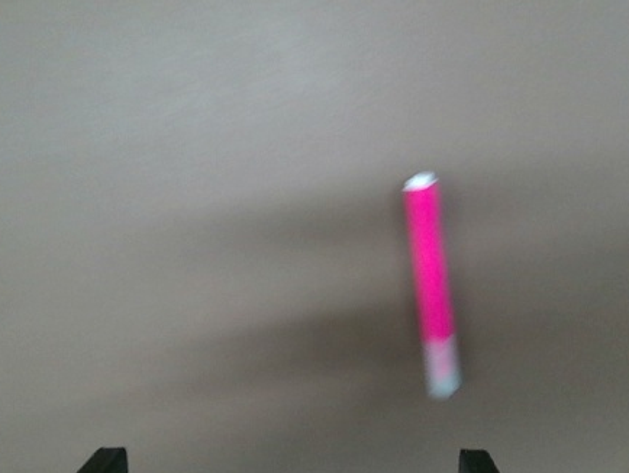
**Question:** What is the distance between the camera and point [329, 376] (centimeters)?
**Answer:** 34.2 cm.

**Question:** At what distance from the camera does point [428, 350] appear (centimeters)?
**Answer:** 33.9 cm.

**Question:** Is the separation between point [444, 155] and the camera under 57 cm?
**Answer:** Yes.

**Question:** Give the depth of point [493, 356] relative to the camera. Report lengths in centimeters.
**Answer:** 34.1 cm.

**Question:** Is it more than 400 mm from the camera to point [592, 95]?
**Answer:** No.

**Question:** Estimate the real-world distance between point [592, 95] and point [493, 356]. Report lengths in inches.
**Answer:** 6.4 in.

